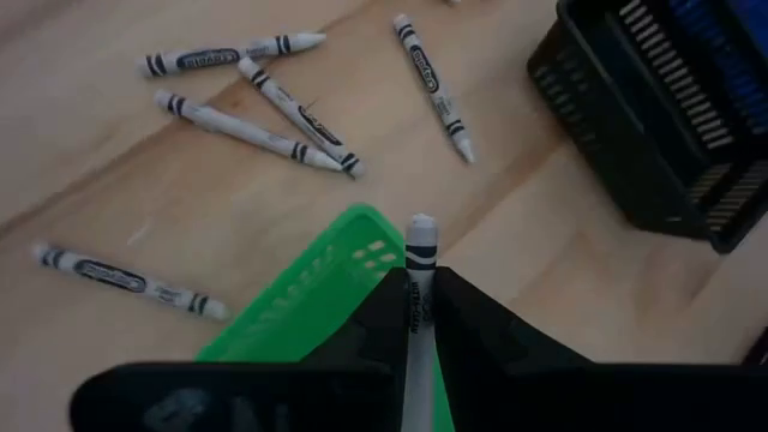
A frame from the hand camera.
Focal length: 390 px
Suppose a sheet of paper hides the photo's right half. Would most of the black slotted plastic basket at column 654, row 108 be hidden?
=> yes
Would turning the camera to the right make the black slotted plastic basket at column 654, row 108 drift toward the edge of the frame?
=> no
